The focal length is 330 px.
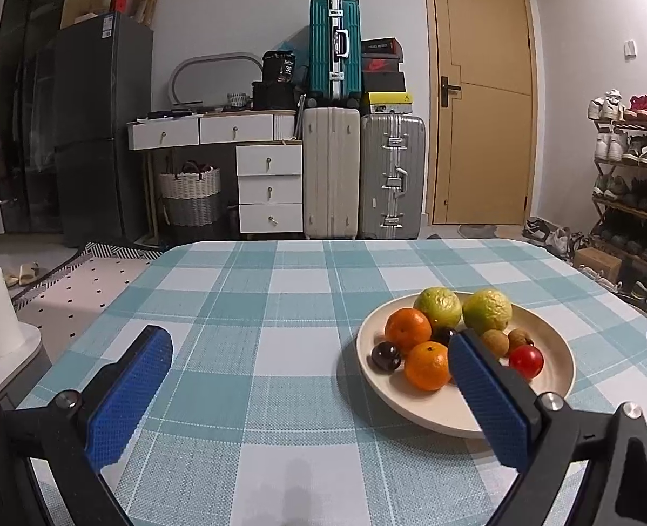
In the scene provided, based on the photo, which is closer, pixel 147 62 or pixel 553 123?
pixel 147 62

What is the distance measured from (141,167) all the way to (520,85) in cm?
344.6

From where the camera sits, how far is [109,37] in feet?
4.860

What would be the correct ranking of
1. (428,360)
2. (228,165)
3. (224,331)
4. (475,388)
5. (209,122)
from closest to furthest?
(475,388) < (428,360) < (224,331) < (209,122) < (228,165)

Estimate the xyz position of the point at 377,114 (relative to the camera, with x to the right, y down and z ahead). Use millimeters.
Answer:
(358, -947, 1969)

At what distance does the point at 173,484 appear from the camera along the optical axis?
0.574 ft

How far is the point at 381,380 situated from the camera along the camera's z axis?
283 mm

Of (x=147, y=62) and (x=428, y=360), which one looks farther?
(x=147, y=62)

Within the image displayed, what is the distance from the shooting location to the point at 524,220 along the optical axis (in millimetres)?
2946

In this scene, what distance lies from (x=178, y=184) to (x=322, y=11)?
4.863 ft

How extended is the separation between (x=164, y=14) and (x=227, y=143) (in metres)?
1.443

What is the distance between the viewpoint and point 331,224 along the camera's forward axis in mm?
2218

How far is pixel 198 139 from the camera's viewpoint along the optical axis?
6.345ft

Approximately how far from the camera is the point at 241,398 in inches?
10.49

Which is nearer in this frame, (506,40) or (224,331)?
(224,331)

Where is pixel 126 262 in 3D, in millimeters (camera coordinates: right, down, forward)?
(-1271, 22, 1884)

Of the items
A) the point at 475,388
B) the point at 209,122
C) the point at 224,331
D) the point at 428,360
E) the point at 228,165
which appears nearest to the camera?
the point at 475,388

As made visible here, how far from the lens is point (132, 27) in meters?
1.641

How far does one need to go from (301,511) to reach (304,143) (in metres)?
2.037

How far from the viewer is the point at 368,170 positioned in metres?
2.058

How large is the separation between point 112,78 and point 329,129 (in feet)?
5.003

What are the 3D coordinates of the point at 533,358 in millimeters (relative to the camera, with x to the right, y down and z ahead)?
(191, 91, 250)

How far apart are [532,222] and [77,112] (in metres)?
3.863
